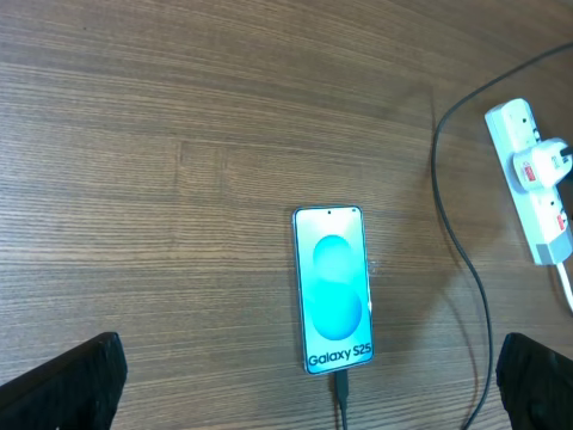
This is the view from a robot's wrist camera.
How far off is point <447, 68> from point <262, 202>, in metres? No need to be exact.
Best guess: 0.28 metres.
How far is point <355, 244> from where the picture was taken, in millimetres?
It's roughly 360 millimetres from the lens.
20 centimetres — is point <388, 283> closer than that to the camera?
No
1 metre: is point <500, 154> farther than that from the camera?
No
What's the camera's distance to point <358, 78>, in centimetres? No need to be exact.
Somewhere near 39 centimetres.
